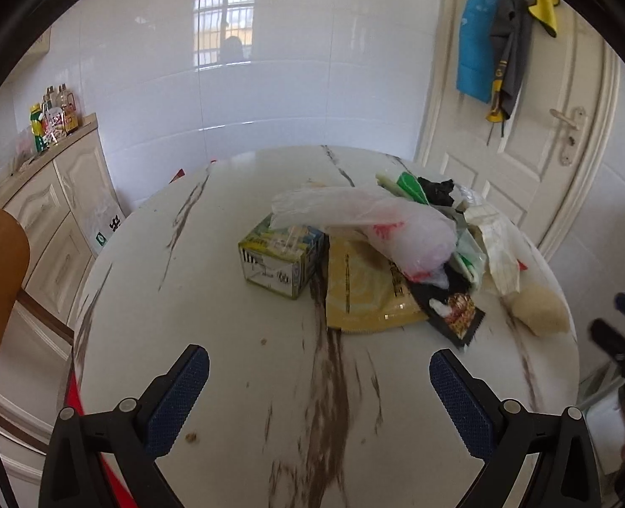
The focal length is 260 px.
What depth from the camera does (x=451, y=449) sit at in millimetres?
137

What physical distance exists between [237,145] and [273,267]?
1.072m

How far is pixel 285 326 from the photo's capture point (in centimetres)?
22.6

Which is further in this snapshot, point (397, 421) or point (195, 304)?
point (195, 304)

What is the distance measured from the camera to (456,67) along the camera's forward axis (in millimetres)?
899

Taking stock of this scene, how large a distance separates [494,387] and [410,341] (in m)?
0.095

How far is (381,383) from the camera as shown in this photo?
0.607 ft

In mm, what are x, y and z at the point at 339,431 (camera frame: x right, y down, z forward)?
(19, 125, 156)

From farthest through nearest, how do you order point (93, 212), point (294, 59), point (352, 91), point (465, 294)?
point (352, 91), point (294, 59), point (93, 212), point (465, 294)

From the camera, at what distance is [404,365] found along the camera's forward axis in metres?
0.196

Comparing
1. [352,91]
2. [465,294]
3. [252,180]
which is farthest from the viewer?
[352,91]

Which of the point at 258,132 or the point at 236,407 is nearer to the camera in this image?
the point at 236,407

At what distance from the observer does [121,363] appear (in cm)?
18.2

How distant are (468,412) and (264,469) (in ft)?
0.458

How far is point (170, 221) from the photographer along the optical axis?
34.9 cm

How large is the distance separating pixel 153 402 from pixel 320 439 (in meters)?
0.132

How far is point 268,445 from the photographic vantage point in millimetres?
146

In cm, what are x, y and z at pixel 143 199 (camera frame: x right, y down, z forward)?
(-83.9, -28.6, 111.6)

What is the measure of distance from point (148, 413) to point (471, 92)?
128.8 cm

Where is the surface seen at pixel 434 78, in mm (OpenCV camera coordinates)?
(632, -944, 1069)

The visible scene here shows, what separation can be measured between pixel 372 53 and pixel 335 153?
0.884m

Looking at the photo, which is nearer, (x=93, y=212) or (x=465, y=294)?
(x=465, y=294)

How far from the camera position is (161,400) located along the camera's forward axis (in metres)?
0.067
